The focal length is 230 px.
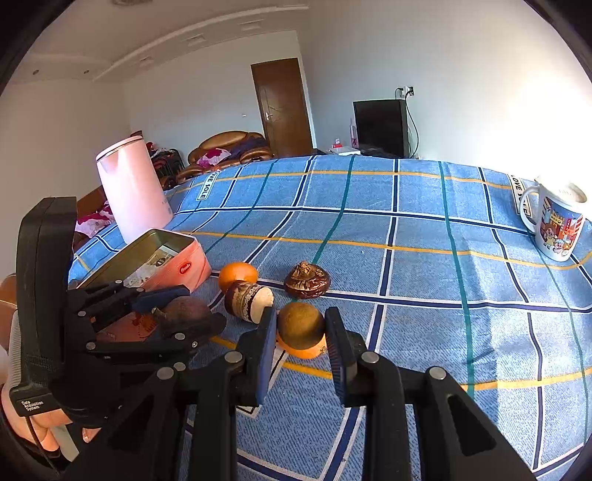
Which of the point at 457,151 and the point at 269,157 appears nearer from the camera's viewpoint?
the point at 457,151

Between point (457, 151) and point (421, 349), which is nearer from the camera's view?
point (421, 349)

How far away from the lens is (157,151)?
3140mm

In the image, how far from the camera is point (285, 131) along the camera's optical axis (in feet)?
12.935

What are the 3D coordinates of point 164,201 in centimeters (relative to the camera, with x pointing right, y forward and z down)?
(-30.1, 43.7, -11.9)

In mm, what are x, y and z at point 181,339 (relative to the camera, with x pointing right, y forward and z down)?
(-74, 123, 53)

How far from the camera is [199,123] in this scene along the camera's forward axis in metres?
3.424

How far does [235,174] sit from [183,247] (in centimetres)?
23.3

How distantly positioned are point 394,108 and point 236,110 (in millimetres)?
3346

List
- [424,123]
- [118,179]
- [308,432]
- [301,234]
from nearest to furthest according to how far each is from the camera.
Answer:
[308,432], [301,234], [118,179], [424,123]

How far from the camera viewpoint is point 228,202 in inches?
16.54

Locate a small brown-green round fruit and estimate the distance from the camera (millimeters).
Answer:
(300, 325), 110 millimeters

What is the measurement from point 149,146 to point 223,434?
466.3 centimetres

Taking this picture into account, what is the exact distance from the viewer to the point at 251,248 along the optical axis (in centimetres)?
29.1

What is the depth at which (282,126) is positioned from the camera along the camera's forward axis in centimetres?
386.6

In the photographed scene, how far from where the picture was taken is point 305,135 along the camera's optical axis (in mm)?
4064

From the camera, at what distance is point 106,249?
39.9 centimetres

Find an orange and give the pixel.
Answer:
[303, 351]

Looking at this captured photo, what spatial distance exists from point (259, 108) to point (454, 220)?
4.366m
